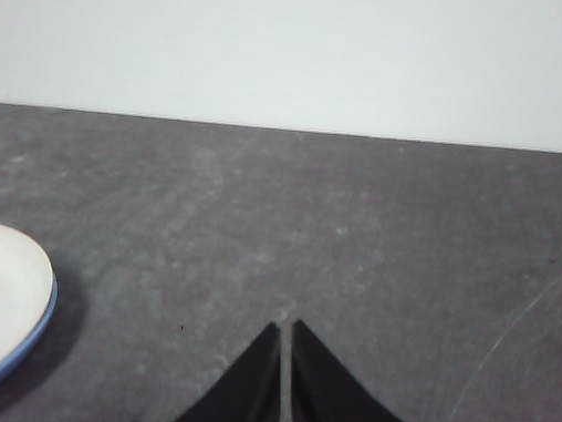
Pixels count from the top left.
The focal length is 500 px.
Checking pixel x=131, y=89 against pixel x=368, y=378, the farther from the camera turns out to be pixel x=131, y=89.
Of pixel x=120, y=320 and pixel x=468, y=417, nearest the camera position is pixel x=468, y=417.
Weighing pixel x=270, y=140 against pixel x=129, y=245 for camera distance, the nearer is pixel x=129, y=245.
